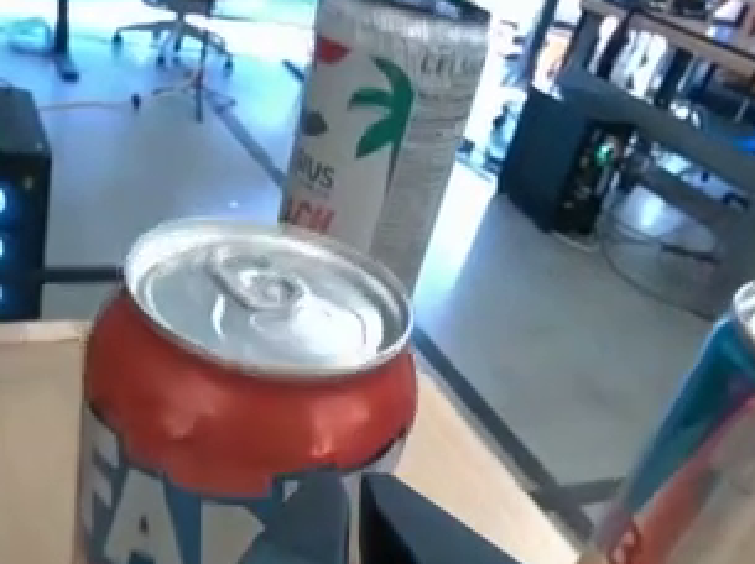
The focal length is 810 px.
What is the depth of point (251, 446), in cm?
13.2
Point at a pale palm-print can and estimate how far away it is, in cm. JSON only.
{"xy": [404, 35], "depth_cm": 24.0}
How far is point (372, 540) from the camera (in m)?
0.093
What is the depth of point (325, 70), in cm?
25.6
